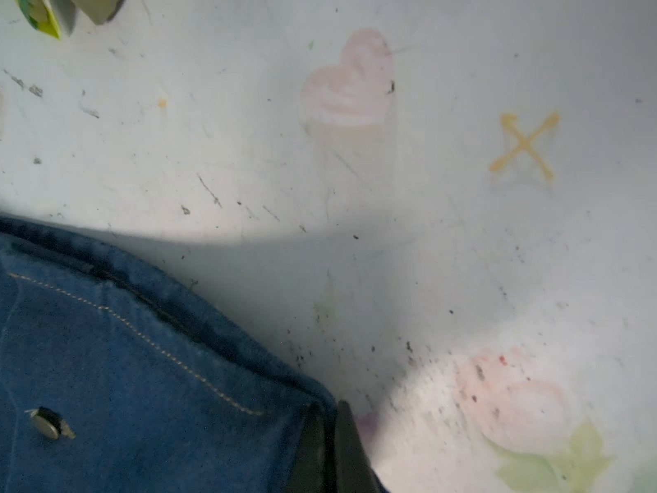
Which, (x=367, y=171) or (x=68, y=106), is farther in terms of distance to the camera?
(x=68, y=106)

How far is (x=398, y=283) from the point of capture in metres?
0.112

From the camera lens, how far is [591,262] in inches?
3.94

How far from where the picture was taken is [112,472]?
0.129 meters

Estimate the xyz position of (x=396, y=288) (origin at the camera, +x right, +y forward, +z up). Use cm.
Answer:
(2.8, 11.3, -1.6)

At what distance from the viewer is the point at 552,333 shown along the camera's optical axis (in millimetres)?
104

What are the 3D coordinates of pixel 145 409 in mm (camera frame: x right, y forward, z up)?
(-85, 124, -70)

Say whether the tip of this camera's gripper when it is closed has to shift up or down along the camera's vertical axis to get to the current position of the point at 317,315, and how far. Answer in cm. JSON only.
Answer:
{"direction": "up", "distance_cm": 2.5}

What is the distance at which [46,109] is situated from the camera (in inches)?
5.37

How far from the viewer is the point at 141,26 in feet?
0.408

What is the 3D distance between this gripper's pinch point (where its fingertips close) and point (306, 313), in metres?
0.037

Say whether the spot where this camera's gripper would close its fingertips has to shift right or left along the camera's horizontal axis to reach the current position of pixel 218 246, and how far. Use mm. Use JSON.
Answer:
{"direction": "left", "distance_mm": 48}

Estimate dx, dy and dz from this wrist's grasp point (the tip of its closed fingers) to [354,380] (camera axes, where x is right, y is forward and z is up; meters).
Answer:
(0.013, 0.024, -0.001)

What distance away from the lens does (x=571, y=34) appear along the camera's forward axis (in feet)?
0.318

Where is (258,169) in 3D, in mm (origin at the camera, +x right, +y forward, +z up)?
(-30, 119, 31)

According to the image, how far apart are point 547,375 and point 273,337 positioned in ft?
0.356

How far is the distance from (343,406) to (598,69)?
13.4 centimetres

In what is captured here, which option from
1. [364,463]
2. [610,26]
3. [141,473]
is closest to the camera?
[364,463]

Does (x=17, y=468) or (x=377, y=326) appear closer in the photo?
(x=377, y=326)

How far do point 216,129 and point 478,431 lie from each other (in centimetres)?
16.0

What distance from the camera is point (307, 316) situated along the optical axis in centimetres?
12.0

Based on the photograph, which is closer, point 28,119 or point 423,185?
point 423,185

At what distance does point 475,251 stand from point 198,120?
0.415ft

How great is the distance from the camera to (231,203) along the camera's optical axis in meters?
0.122

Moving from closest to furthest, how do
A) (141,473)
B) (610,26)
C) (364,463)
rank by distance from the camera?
(364,463) → (610,26) → (141,473)

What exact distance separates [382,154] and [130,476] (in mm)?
180

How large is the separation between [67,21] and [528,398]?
0.255 meters
